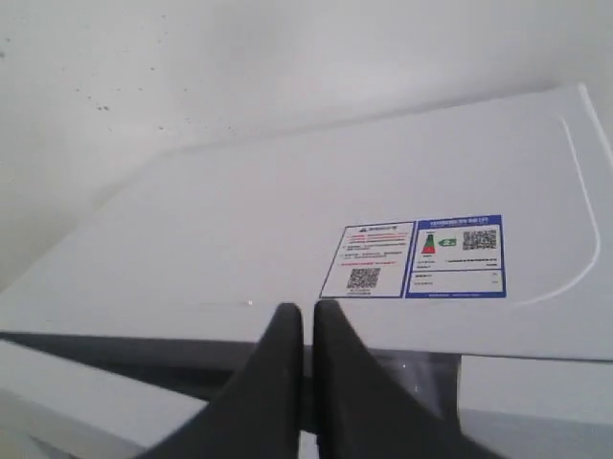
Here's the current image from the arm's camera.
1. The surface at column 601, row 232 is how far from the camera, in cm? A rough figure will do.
Around 23 centimetres
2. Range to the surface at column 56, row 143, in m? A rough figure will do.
Around 0.61 metres
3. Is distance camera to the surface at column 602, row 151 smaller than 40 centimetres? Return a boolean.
True
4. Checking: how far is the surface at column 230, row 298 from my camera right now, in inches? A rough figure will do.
Around 11 inches
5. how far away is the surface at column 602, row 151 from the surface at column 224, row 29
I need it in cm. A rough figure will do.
Around 34 centimetres
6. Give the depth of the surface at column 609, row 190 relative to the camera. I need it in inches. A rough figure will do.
Around 10 inches
